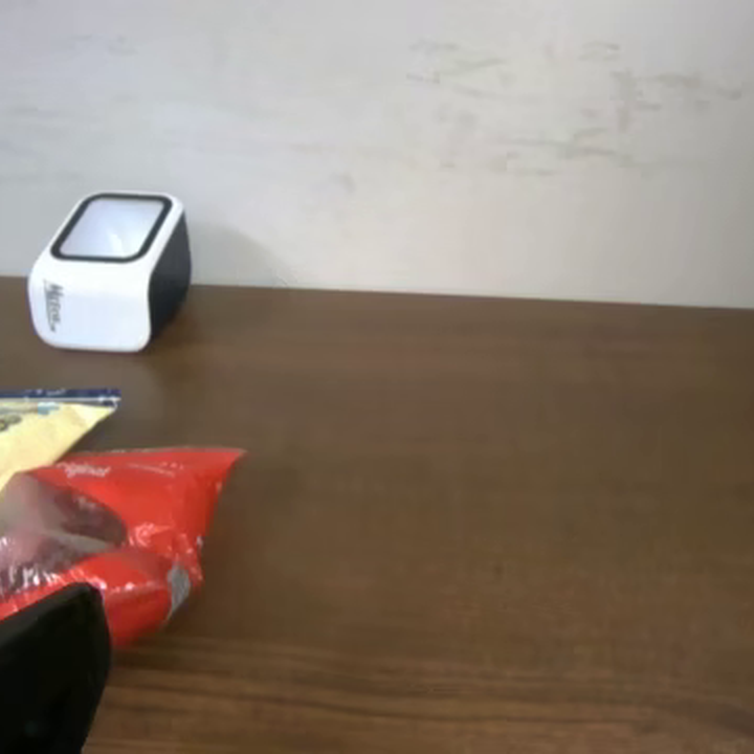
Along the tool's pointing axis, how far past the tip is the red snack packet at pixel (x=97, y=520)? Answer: About 17.1 centimeters
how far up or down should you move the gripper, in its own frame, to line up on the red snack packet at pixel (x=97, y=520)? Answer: Down 11.1 centimeters
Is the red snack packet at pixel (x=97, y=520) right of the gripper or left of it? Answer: Left
